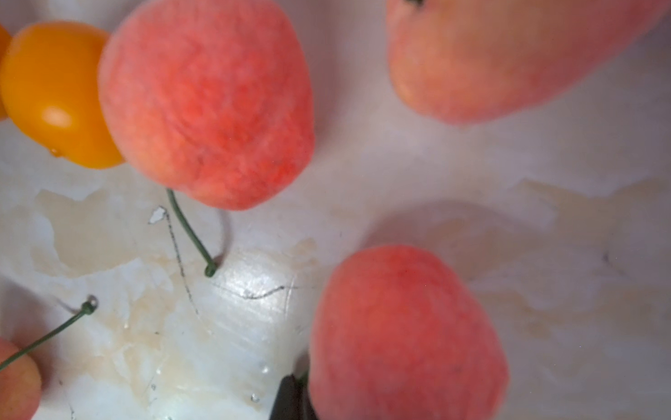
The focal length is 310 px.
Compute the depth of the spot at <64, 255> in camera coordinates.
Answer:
3.9 inches
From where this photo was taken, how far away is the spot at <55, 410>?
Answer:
4.3 inches
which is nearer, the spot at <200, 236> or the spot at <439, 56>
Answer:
the spot at <439, 56>
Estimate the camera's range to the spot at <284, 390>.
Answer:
3.3 inches
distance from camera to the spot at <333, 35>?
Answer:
3.1 inches
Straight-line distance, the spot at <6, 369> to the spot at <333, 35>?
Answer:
5.7 inches
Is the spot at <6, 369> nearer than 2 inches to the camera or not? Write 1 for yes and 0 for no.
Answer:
0
